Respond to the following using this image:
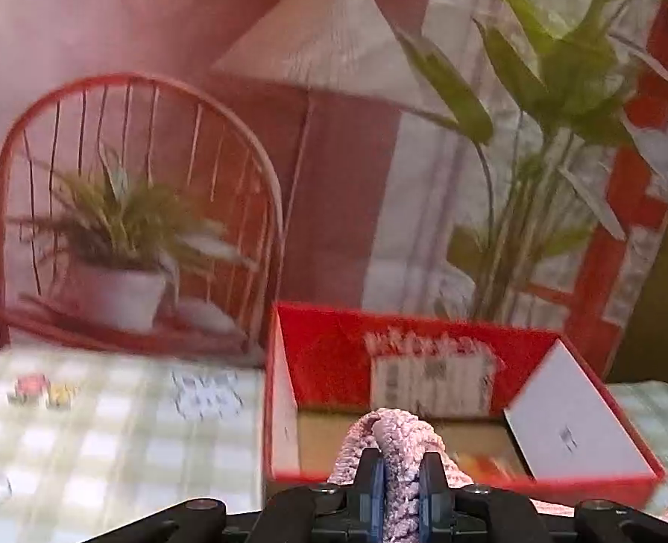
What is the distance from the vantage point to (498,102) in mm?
602

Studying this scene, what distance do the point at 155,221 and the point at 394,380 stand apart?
1.147ft

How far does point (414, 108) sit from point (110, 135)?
359mm

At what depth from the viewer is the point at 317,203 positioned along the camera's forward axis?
2.125ft

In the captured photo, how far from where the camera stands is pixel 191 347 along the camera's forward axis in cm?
71.2

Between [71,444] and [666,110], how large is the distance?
753 millimetres

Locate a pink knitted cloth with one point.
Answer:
[396,476]

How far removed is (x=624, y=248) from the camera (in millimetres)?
650

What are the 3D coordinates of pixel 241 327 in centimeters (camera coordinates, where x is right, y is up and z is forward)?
(-11.8, -6.9, 70.3)

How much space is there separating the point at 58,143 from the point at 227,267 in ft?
0.895

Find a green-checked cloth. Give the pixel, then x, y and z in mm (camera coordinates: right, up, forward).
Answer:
[109,431], at (-212, -142, 476)

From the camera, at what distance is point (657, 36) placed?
558mm

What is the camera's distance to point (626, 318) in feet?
2.242

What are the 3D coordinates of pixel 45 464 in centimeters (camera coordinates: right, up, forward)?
(-25.4, -15.7, 41.5)

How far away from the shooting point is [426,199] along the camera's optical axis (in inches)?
25.29

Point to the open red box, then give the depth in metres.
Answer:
(326, 371), 0.516 metres

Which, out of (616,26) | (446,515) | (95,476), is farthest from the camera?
(616,26)

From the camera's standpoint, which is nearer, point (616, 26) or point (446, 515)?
point (446, 515)

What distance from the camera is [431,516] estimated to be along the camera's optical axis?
96 mm

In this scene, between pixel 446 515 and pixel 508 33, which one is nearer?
pixel 446 515
